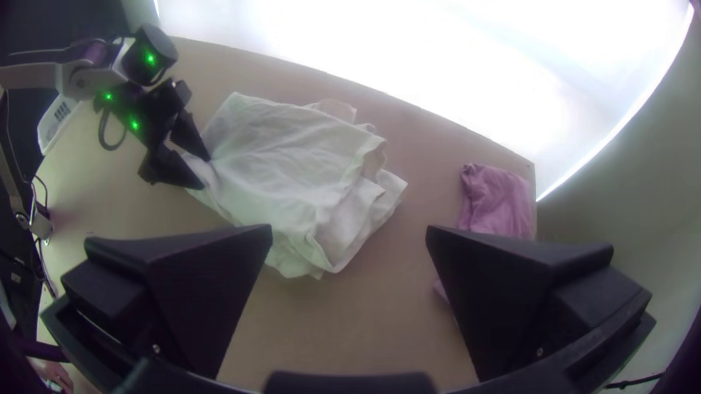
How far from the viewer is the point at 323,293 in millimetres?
290

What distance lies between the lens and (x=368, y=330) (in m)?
0.27

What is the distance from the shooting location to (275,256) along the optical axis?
0.29 metres

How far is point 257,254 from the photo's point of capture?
90 mm

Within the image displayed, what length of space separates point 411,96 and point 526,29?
15.67 inches

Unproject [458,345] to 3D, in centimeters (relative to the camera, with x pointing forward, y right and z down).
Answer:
(25.8, 14.9, 24.7)

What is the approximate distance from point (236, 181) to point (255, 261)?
268mm

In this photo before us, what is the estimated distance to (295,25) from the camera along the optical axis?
26.68 inches

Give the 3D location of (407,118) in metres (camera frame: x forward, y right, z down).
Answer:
(0.470, 0.108, -0.094)

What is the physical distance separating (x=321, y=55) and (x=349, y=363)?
77.9 centimetres

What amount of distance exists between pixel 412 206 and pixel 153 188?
0.43 m

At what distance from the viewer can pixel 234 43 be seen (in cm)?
82.2

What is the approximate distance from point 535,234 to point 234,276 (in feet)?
1.50

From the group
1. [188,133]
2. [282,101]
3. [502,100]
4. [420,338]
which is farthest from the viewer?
[502,100]

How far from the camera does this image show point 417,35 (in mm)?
562

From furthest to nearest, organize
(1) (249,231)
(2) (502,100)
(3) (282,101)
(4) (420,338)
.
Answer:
(2) (502,100), (3) (282,101), (4) (420,338), (1) (249,231)

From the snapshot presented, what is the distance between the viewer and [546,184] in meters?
0.70

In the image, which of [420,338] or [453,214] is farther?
[453,214]

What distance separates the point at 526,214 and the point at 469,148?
0.565ft

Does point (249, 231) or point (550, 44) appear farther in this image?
point (550, 44)

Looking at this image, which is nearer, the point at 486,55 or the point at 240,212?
the point at 240,212

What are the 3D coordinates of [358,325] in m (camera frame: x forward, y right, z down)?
(0.271, 0.009, 0.199)

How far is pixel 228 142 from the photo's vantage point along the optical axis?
1.200ft
